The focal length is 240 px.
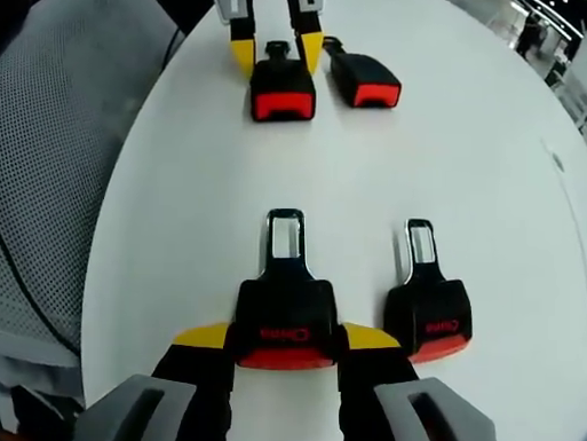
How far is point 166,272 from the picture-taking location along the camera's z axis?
14.2 centimetres

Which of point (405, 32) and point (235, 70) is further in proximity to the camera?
point (405, 32)

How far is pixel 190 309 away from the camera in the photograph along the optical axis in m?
0.134

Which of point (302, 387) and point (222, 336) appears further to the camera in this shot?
point (302, 387)

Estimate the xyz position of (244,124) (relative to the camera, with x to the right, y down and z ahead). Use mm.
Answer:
(-41, -82, 193)

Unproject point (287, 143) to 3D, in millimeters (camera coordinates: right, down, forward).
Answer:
(-4, -61, 186)

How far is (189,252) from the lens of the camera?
0.148m

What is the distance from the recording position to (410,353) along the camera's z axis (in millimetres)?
105

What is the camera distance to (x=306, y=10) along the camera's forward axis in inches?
6.51

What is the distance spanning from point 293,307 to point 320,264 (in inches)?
1.68

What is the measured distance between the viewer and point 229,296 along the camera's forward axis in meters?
0.139

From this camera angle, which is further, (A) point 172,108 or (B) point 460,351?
(A) point 172,108

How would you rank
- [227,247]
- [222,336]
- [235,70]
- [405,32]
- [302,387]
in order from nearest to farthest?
1. [222,336]
2. [302,387]
3. [227,247]
4. [235,70]
5. [405,32]

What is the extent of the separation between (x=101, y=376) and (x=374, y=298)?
201mm

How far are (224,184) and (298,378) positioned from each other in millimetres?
139

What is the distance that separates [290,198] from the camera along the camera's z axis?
16.7 centimetres

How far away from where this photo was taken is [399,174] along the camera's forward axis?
18.1 centimetres

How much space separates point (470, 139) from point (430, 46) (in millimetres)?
253

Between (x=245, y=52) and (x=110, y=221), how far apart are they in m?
0.190

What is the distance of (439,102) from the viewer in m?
0.229

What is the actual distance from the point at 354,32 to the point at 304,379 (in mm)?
431

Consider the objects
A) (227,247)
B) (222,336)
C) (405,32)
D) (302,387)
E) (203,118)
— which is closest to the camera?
(222,336)

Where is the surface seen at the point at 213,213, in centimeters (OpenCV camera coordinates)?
(-5.5, -0.4, 16.0)
